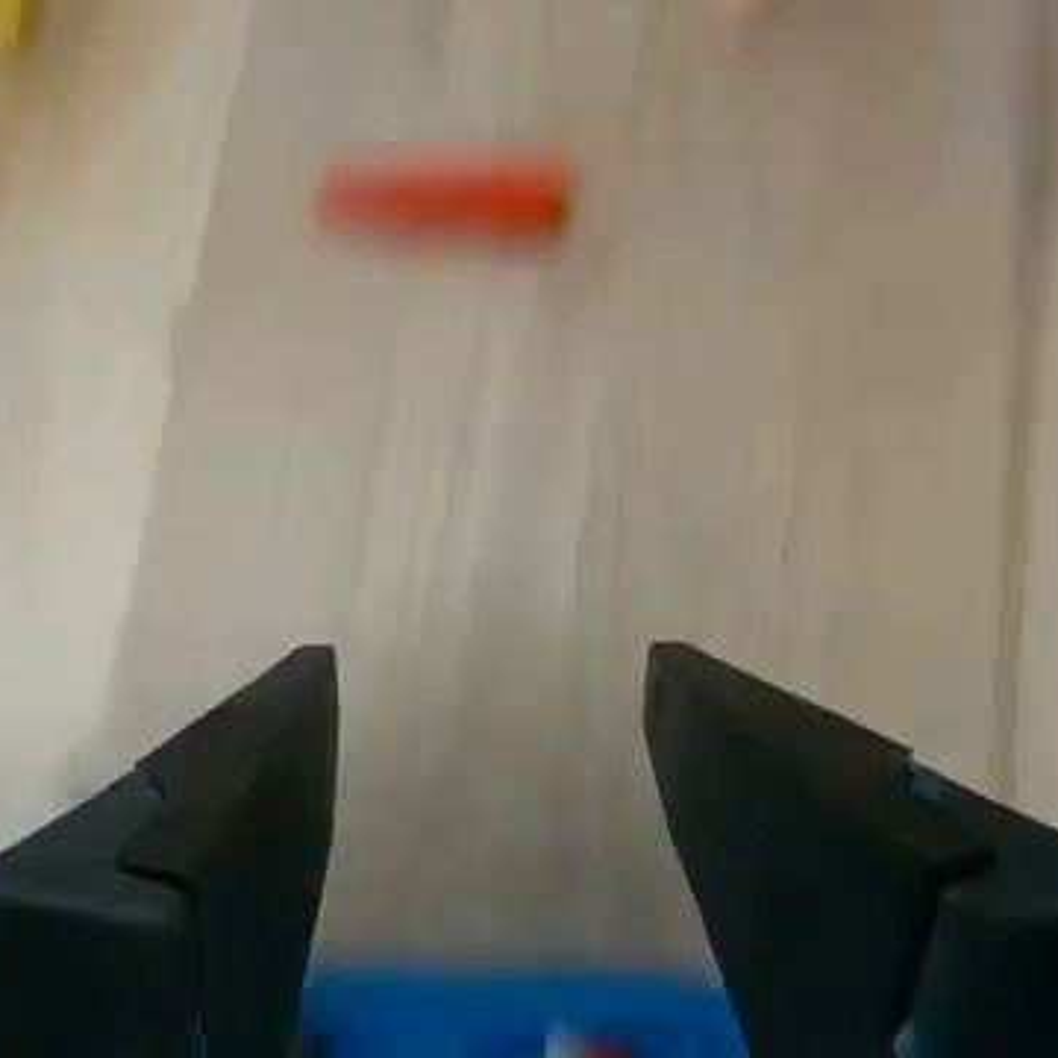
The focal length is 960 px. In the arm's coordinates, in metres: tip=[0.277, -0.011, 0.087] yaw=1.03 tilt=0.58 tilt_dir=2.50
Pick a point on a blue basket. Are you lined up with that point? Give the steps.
Blue basket: at (562, 1000)
Spot straight below the gripper: (426, 728)
Error right in the picture ≈ 0.016 m
Error up in the picture ≈ -0.042 m
Picture right, in the arm's axes = (cos(yaw), sin(yaw)) = (cos(1.03), sin(1.03)) = (0.515, 0.857)
Picture up, in the arm's axes = (-sin(yaw), cos(yaw)) = (-0.857, 0.515)
Move = error right · picture right + error up · picture up = 0.016 · (0.515, 0.857) + (-0.042) · (-0.857, 0.515) = (0.044, -0.008) m
Goal = tip + move = (0.277, -0.011) + (0.044, -0.008) = (0.321, -0.019) m
Length of the move = √(0.044² + (-0.008)²) = 0.045 m
Lined up (within 0.02 m)? 0.045 ≥ 0.02, so no
